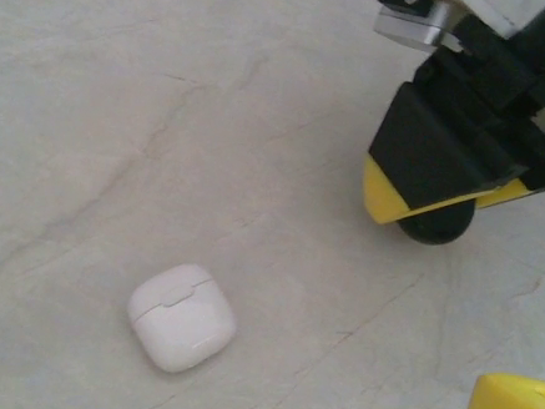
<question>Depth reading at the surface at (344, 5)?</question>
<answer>16.1 in</answer>
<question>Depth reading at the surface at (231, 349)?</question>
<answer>9.3 in</answer>
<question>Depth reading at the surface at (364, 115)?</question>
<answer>13.6 in</answer>
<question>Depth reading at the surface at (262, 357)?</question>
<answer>9.4 in</answer>
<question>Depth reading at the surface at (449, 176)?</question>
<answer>8.6 in</answer>
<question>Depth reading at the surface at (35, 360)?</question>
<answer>8.3 in</answer>
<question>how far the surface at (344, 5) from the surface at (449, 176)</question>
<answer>9.5 in</answer>
